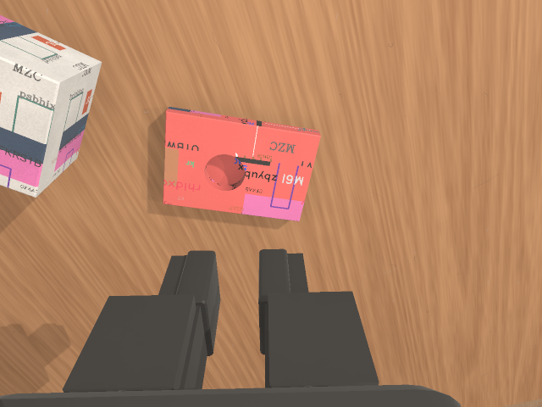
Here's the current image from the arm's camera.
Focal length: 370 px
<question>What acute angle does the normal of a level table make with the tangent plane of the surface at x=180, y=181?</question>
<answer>Approximately 90 degrees.</answer>
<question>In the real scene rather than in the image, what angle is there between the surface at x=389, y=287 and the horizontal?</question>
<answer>Approximately 0 degrees.</answer>
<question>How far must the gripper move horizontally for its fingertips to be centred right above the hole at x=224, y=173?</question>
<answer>Approximately 1.4 cm.</answer>
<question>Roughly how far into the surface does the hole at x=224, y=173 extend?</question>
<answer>Approximately 0.8 cm.</answer>
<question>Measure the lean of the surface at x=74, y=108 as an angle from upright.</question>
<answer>Approximately 0 degrees.</answer>
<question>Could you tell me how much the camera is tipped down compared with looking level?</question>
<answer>Approximately 60 degrees.</answer>
